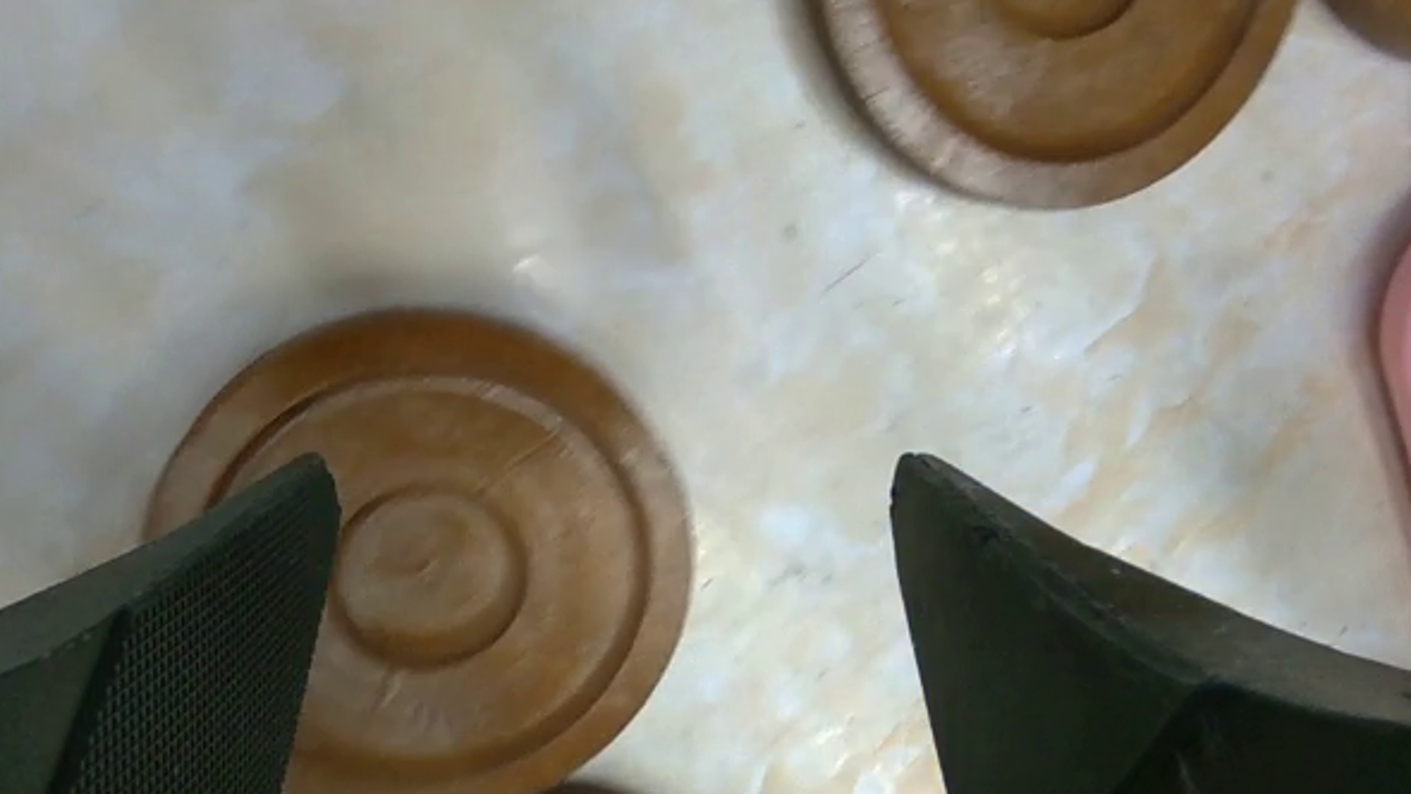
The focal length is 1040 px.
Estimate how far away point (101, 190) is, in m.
0.188
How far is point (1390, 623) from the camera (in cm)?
27.6
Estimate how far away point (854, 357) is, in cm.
22.6
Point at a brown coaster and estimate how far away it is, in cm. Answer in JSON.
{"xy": [515, 563], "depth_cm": 21.3}
